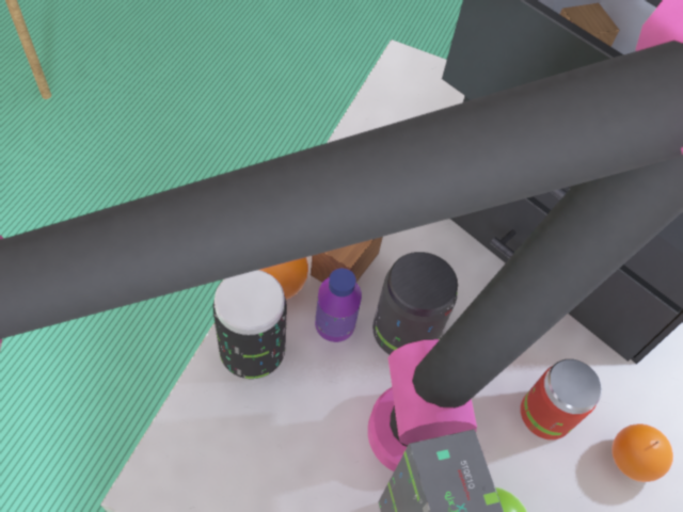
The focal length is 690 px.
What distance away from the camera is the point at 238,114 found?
83.68 inches

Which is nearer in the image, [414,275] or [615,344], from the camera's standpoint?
[414,275]

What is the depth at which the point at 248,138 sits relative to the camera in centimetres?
207.8

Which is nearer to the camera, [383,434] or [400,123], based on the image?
[400,123]

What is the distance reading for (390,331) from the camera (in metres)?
0.803

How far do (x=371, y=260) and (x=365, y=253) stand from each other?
2.30 inches

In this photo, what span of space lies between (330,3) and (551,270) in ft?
7.159

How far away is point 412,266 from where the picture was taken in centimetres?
77.3

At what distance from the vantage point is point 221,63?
223.9 centimetres

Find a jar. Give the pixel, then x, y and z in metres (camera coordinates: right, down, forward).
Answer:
[414,301], at (0.079, 0.049, 0.749)

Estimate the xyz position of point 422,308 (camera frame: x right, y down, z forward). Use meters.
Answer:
(0.087, 0.057, 0.745)

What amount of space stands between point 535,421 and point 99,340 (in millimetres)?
1210

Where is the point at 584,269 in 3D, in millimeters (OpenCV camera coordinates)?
(158, 9, 451)

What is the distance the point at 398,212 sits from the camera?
1.192ft

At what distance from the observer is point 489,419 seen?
0.818 meters

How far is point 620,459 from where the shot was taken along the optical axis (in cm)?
76.9

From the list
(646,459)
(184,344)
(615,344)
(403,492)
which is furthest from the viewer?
(184,344)

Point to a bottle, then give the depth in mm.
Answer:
(337, 306), 788 mm

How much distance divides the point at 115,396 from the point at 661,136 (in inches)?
59.01
